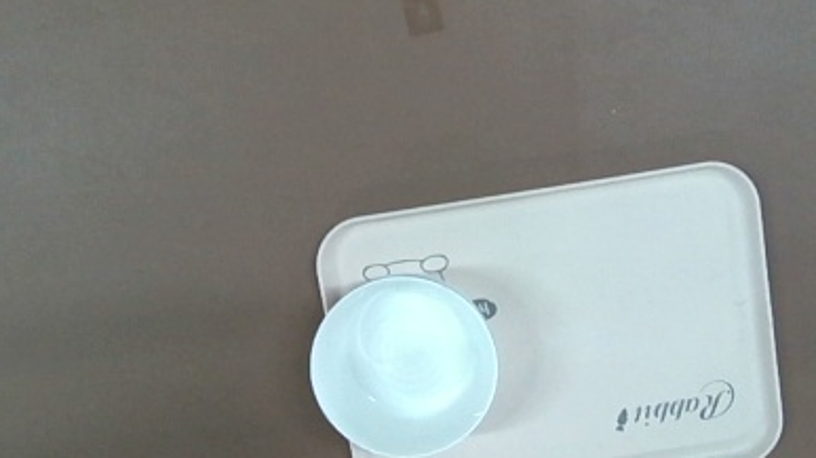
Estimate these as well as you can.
Input: Looking at the white bowl, how wide is it? Use a full sentence.
Output: Width-wise, the white bowl comes in at 12.0 centimetres.
Input: Find the distance between the white bowl and the camera. Use a full sentence.
Output: The photo places the white bowl at a depth of 56.0 centimetres.
